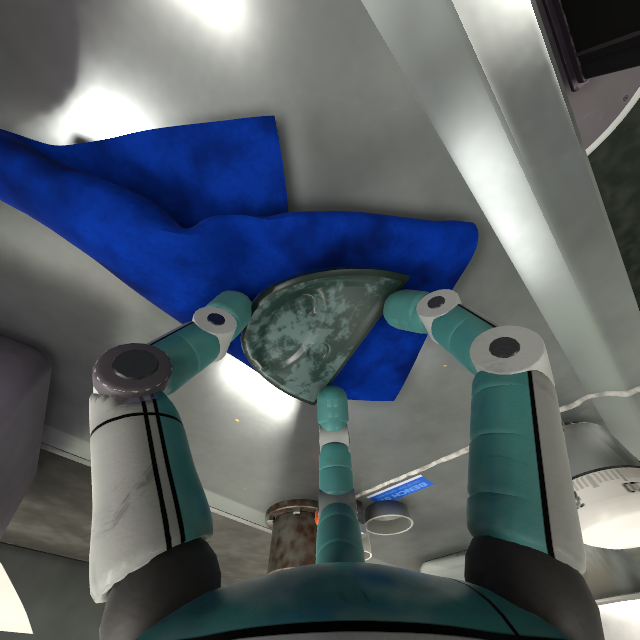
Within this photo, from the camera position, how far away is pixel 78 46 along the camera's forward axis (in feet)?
0.29

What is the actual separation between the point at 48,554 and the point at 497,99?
2.004 feet

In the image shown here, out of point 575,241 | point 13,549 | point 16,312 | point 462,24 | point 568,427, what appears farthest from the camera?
point 13,549

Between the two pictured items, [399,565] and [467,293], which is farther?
[399,565]

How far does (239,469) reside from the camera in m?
0.23

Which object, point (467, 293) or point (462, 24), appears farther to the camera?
point (467, 293)

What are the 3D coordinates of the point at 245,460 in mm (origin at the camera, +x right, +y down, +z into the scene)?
(-63, 120, 226)

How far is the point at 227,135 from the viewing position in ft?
0.31

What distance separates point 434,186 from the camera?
11.1cm

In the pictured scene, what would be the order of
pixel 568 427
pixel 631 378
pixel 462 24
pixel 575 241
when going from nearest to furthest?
pixel 462 24
pixel 575 241
pixel 631 378
pixel 568 427

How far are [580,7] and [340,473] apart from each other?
74.5 centimetres

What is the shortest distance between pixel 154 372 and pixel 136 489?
2.5 cm

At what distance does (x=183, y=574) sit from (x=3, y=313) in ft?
0.62

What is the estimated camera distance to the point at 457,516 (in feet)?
0.95

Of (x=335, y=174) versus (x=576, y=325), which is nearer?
(x=335, y=174)

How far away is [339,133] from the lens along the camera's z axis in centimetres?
10.1

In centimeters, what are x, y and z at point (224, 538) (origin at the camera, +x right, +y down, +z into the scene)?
(-11.5, 26.2, 31.8)

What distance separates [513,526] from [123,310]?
6.87 inches

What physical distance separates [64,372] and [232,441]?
12.0 cm

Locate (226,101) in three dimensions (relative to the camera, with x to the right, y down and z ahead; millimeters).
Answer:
(-34, -79, 96)

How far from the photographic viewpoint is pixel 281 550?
240 mm

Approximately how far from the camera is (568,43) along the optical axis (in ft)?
1.52

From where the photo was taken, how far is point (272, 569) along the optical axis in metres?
0.23
